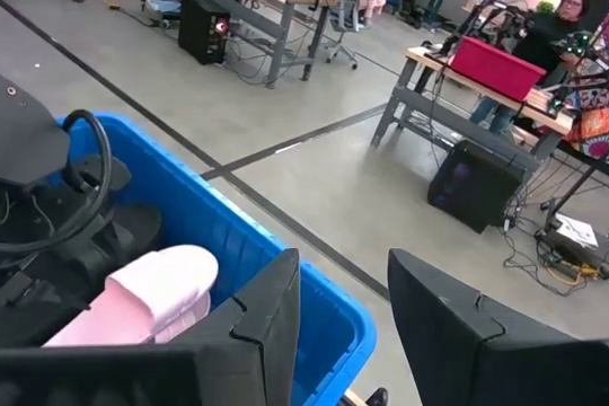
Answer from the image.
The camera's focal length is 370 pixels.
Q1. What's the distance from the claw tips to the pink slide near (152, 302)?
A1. 17.1in

